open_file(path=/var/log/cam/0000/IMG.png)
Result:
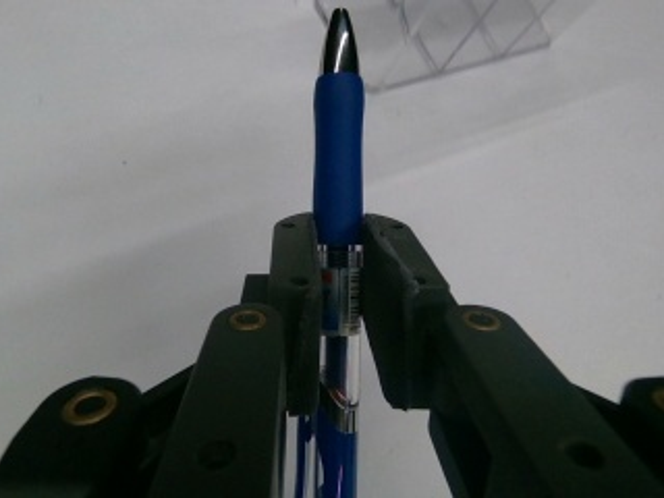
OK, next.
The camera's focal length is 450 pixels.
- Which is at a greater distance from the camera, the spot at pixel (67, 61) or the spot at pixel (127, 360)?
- The spot at pixel (67, 61).
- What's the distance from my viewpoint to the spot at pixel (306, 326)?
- 7.7 cm.
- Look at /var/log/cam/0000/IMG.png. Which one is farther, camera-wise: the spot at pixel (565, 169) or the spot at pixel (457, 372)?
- The spot at pixel (565, 169).
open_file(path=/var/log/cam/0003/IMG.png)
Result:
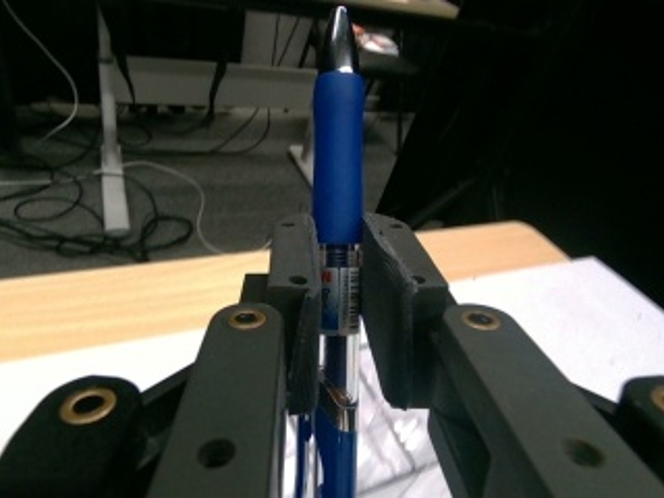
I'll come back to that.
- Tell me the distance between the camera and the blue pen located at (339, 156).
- 11.0 cm.
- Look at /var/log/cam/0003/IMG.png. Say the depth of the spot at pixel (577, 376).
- 38.7 cm.
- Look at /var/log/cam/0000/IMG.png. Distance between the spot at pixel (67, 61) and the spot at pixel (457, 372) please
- 18.5 cm.
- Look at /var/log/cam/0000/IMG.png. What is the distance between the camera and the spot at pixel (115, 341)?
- 14.5 cm.
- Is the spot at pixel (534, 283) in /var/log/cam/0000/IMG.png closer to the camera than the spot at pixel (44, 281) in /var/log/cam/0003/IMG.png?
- Yes.
